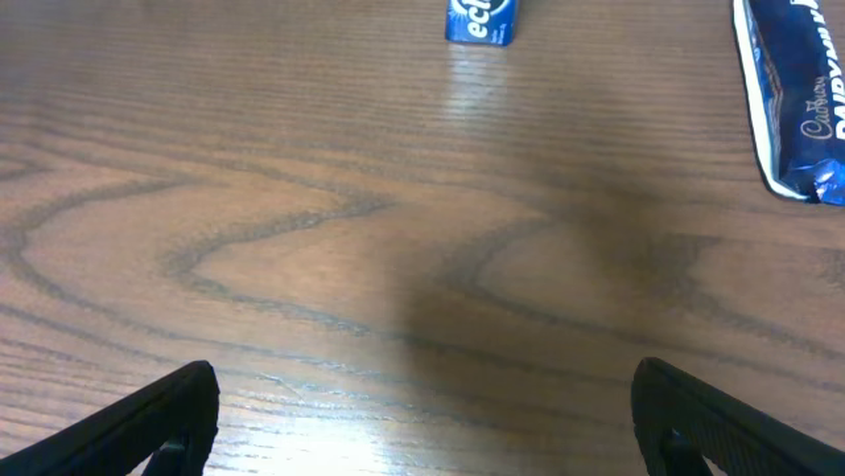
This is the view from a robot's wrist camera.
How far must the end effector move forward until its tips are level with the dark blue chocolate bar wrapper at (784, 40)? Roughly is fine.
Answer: 17 centimeters from the fingertips.
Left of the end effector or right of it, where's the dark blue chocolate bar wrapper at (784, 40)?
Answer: Right, judging by the image.
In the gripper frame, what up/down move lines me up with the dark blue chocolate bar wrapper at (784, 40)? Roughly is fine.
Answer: It's 7 centimeters up.
